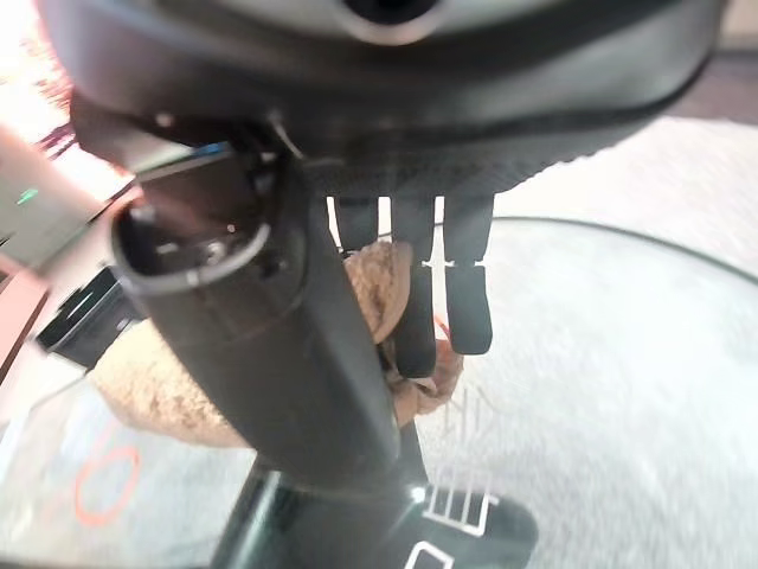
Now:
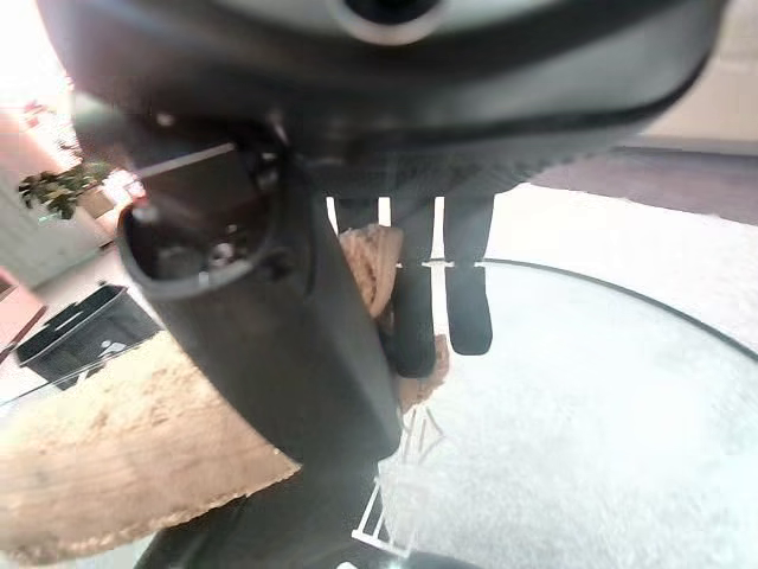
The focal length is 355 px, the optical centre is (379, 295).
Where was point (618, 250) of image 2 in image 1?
[632, 176]
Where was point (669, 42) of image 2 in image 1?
on the gripper
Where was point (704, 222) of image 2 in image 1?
[720, 138]
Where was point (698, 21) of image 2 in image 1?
on the gripper
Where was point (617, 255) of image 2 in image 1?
[631, 182]
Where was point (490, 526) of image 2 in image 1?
[517, 457]
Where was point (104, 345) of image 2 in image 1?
[120, 326]
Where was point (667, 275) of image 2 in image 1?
[683, 199]
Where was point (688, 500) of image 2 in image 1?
[706, 421]
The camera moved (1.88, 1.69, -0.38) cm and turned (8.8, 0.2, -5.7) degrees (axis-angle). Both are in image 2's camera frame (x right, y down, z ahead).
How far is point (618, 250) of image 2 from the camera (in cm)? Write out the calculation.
Same point in image 1: (632, 176)
Lens distortion: small
Corrected for the turn = (632, 176) rotated by (-8.8, -0.2, 5.7) degrees = (629, 259)
Parallax in x = 629 - 618 = 11 px
Pixels from centre = 629 - 379 = 250 px
Depth = (focal length * move right - pixels from centre * move ahead) / parallax = (355 * 1.88 - 250 * (-0.38)) / 11 = (667.4 - (-95)) / 11 = 762.4 / 11 = 69.3 cm
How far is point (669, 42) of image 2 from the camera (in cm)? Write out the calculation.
Same point in image 1: it moves with the camera, so can't triangulate
Estimated depth ≈ 4.6 cm
